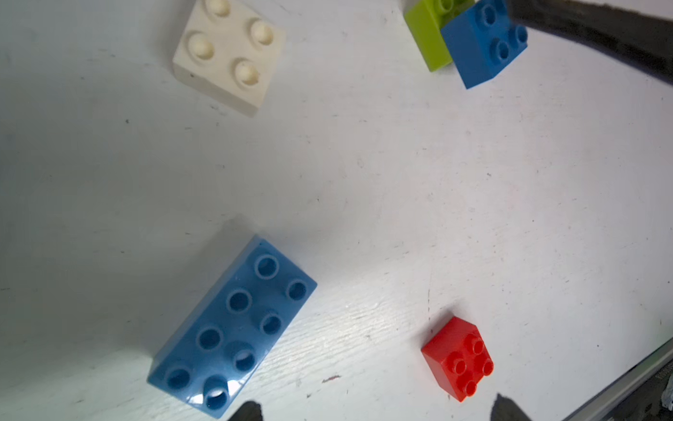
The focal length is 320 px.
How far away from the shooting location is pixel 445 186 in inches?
7.45

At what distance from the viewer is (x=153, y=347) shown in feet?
0.460

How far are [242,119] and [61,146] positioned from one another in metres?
0.062

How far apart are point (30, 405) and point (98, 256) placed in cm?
5.4

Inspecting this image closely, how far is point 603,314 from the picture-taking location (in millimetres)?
255

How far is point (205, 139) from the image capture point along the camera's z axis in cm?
14.6

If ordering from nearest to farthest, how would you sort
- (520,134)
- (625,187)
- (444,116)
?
(444,116) < (520,134) < (625,187)

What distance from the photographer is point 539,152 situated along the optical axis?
219mm

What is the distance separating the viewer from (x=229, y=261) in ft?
0.490

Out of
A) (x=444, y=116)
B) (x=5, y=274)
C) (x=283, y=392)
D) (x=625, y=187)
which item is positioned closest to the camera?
(x=5, y=274)

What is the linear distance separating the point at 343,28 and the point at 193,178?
9.7 cm

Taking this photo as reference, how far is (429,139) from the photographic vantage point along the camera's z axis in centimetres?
18.5

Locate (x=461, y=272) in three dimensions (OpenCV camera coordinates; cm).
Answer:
(8.1, 3.7, 19.6)

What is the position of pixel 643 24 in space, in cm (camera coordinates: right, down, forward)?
(9.1, -5.2, 8.8)

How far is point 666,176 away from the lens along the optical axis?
28.9 centimetres

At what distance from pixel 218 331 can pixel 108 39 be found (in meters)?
0.108

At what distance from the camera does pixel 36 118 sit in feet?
0.421

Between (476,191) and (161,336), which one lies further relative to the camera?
(476,191)

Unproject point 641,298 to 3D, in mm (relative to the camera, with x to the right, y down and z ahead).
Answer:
(304, 82, 278)

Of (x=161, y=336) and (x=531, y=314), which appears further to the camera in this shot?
(x=531, y=314)

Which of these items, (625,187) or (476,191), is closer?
(476,191)

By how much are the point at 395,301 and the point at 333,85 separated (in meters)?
0.112

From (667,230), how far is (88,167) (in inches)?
18.36
